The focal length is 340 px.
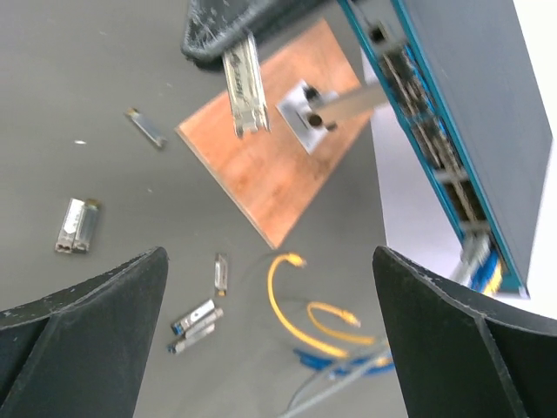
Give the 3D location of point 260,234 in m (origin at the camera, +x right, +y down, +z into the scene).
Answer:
(-0.026, 0.034, 0.509)

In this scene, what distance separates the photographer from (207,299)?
439mm

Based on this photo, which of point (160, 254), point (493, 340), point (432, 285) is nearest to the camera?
point (493, 340)

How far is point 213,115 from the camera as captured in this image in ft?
1.567

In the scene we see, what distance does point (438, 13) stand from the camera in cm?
27.9

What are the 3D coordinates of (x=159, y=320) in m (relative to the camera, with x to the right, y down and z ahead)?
(-0.138, 0.127, 0.395)

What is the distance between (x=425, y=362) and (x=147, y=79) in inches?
17.63

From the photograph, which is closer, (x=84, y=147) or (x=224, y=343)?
(x=84, y=147)

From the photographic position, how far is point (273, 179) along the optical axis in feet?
1.746

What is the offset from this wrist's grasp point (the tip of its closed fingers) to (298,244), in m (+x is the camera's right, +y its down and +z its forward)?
(0.037, 0.033, 0.410)

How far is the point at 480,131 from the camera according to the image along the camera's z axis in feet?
1.048

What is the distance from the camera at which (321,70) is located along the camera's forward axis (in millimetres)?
659

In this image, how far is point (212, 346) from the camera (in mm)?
433

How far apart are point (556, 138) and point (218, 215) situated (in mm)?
529

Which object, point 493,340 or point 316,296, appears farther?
point 316,296

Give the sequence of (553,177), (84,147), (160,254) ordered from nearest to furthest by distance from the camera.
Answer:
(160,254)
(84,147)
(553,177)

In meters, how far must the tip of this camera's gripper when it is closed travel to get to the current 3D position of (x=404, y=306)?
0.059

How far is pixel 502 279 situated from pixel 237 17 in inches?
14.92

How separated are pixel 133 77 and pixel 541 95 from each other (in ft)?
1.979

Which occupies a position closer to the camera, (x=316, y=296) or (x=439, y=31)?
(x=439, y=31)

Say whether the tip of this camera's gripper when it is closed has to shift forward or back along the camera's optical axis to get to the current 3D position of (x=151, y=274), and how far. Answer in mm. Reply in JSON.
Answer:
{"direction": "back", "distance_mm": 19}

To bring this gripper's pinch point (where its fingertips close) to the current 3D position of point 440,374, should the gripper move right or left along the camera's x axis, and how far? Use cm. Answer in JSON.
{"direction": "right", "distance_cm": 4.7}

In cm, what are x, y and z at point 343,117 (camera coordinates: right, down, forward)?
(9.7, -14.1, 50.9)

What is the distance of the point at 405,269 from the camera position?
11.7cm

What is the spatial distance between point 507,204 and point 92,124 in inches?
18.02

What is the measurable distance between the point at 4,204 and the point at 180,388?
0.271 m

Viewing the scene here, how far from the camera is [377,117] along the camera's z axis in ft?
2.497
